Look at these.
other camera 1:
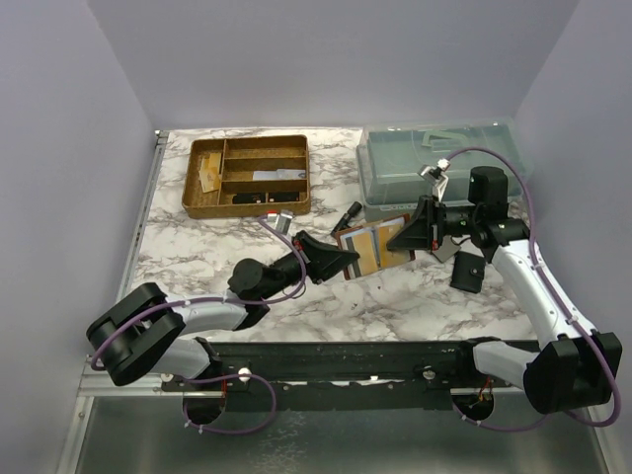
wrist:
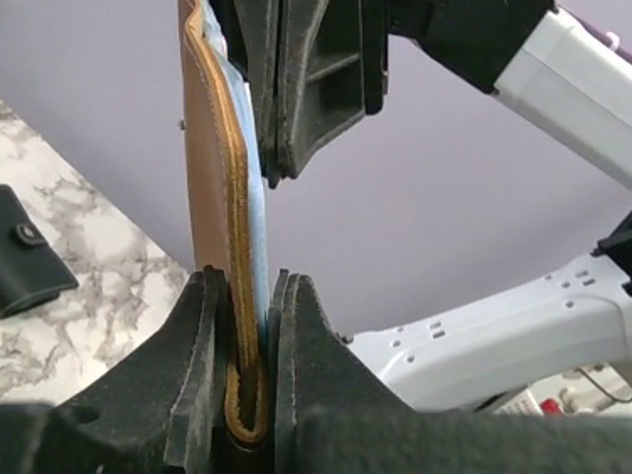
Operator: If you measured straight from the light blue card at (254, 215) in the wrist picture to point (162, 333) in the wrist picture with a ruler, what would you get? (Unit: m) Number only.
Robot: 0.024
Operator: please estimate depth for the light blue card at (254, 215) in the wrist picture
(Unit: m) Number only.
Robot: 0.109
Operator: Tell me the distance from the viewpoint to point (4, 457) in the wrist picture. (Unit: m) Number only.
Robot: 0.032
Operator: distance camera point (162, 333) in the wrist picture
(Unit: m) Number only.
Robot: 0.103
